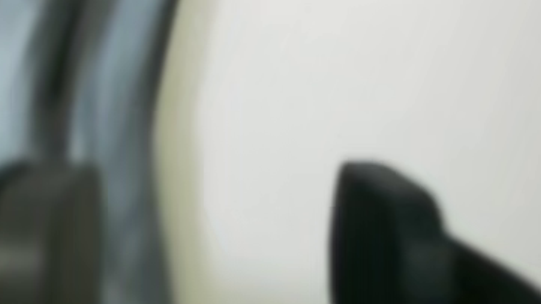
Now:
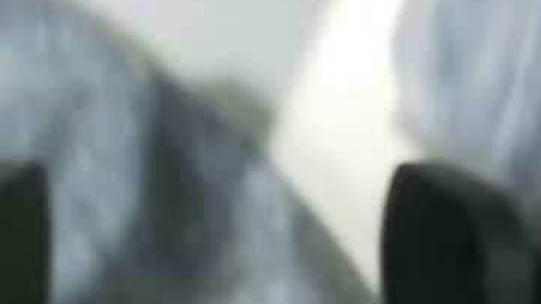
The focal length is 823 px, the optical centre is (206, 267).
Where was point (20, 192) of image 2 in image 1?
on the gripper
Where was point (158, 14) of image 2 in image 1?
out of view
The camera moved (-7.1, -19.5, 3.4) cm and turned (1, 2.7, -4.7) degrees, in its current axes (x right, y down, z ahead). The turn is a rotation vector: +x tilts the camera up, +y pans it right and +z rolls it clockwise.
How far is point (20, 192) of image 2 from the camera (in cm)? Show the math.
Match in image 1: it moves with the camera, so can't triangulate
Depth ≈ 9.8 cm
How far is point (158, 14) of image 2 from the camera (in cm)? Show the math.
Match in image 1: out of view, so can't triangulate
Depth ≈ 17.0 cm
